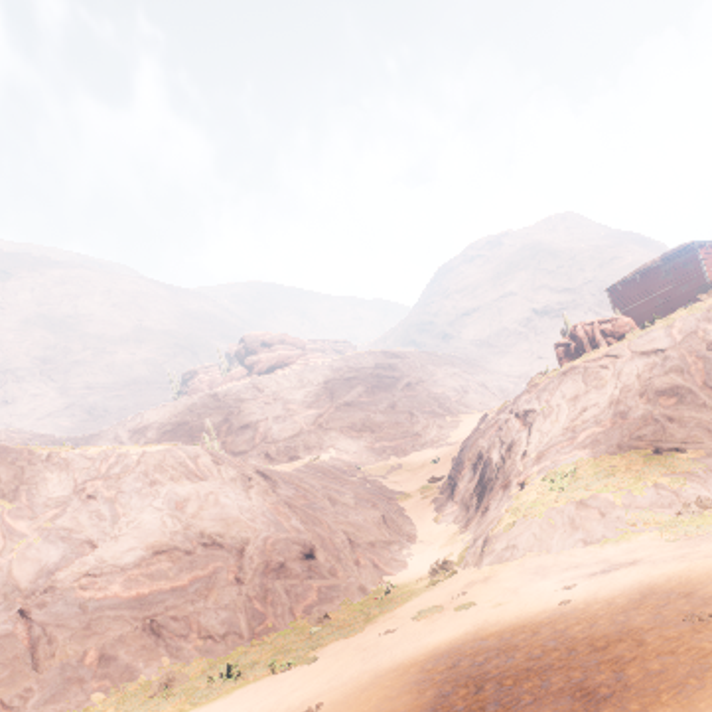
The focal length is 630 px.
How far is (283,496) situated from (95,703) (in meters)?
13.2

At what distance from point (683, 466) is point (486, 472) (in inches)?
501

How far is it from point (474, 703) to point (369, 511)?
2319 centimetres

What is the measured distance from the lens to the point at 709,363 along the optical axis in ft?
86.2

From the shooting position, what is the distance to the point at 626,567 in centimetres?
1617

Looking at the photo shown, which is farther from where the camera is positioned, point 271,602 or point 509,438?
point 509,438

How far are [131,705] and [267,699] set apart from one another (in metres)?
6.47

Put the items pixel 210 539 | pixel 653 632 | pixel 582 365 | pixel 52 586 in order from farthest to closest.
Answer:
pixel 582 365 > pixel 210 539 > pixel 52 586 > pixel 653 632

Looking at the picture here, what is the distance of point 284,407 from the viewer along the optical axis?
208 ft

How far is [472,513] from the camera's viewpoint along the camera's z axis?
31.1 meters

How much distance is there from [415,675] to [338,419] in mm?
48455

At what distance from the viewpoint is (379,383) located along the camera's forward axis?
65028mm

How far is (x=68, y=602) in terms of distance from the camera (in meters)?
23.7

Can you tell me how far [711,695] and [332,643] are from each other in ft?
46.1

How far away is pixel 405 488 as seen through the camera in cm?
4358

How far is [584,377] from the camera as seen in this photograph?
1226 inches

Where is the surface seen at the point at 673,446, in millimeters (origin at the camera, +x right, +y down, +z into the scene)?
(12601, 3577, 23220)

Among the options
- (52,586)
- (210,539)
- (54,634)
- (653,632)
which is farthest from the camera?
(210,539)

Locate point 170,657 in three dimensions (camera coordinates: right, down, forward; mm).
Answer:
(-6439, 10697, 22003)

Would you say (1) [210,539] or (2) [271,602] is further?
(1) [210,539]

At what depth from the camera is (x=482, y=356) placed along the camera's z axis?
3102 inches

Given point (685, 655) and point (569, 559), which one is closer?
point (685, 655)

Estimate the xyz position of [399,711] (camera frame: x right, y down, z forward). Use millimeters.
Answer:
(813, 6794, 11186)
